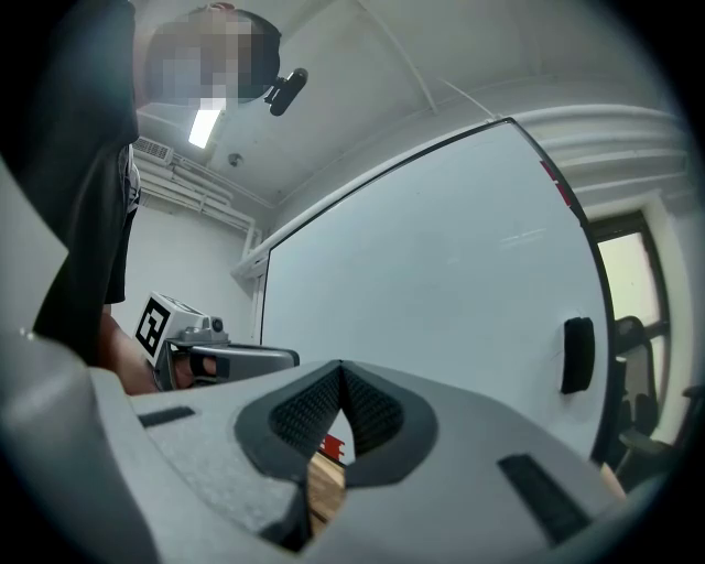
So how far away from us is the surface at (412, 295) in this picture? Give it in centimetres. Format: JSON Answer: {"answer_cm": 36.1}
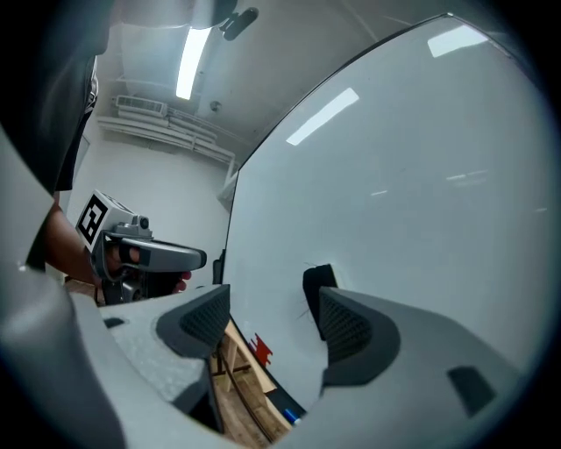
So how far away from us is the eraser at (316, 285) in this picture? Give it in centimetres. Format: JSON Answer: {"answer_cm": 19.4}
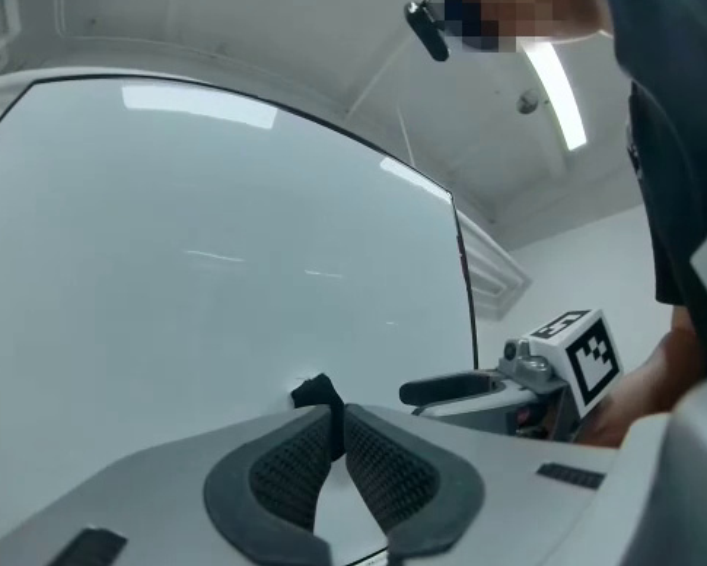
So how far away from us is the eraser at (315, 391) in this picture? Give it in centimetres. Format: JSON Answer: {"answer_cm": 25.8}
